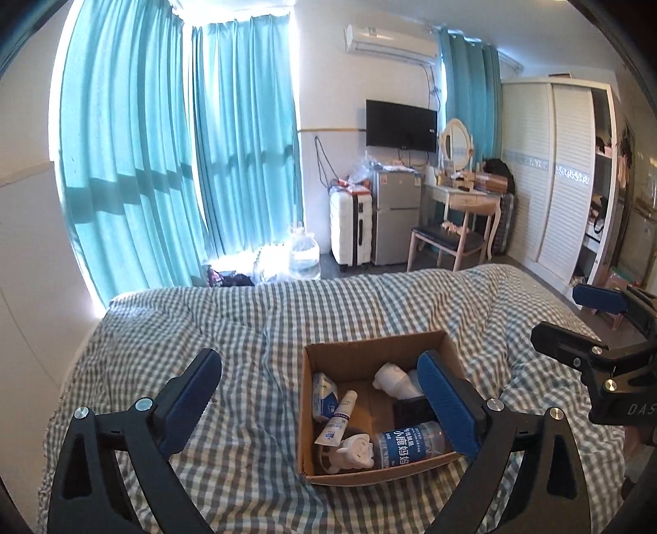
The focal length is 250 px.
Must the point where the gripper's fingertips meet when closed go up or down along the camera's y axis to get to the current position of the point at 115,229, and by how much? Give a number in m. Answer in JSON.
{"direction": "up", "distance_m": 0.264}

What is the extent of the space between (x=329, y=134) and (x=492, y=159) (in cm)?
176.3

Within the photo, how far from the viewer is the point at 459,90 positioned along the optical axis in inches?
66.35

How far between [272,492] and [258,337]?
32.4cm

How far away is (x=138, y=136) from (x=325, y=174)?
1.542 m

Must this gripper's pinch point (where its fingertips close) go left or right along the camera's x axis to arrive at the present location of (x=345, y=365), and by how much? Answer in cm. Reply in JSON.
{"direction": "right", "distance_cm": 4.0}

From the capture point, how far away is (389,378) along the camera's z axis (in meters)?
0.346

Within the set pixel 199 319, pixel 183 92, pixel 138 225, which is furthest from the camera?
pixel 183 92

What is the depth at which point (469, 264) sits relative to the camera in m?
1.612

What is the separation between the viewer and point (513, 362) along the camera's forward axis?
1.217 feet

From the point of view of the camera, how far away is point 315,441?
306 mm

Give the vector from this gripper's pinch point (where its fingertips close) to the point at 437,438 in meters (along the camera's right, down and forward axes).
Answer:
(0.152, 0.166, 0.122)

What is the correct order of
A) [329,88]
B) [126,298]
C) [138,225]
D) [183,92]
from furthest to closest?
[329,88] > [183,92] > [138,225] > [126,298]

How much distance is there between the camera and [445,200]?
1.872 m

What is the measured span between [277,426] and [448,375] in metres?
0.337

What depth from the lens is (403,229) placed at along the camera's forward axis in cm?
197.7

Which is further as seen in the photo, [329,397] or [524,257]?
[524,257]

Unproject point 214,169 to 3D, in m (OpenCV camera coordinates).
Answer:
(-0.917, -0.986, 1.933)

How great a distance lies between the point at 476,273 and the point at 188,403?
2.579 ft

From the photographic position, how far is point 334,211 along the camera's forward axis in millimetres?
1980

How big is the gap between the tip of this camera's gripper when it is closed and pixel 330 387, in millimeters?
261

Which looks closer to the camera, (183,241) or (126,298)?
(126,298)

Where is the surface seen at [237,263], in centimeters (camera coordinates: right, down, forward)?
(-72.4, -15.5, 214.6)

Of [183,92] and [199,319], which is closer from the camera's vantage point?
[199,319]

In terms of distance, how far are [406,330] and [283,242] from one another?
2.051 meters

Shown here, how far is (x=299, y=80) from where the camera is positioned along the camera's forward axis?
161.7cm

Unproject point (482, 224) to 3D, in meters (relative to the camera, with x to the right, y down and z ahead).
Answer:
(1.663, -0.580, 2.134)
